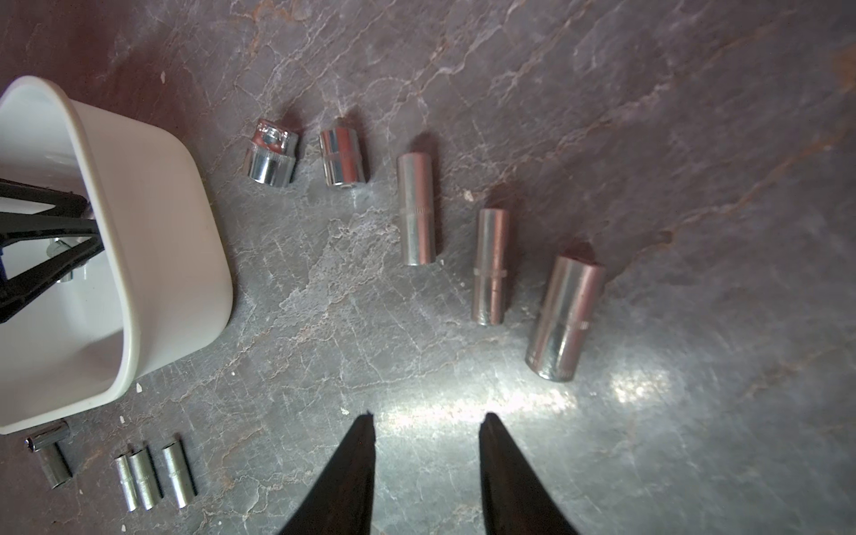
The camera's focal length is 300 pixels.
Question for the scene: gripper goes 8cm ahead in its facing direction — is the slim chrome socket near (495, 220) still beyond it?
no
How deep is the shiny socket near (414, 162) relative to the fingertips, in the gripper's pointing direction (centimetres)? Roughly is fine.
Looks like 8cm.
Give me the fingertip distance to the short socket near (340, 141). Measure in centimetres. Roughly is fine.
Estimated at 12cm.
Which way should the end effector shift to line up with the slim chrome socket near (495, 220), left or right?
Right, judging by the image.
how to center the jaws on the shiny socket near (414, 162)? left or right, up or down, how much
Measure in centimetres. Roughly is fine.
It needs 0cm left and 7cm up.
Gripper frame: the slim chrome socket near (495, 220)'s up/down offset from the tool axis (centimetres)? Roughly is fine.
Roughly 5cm up.
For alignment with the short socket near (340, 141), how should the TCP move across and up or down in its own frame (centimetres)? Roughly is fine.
Go 4cm left and 7cm up.
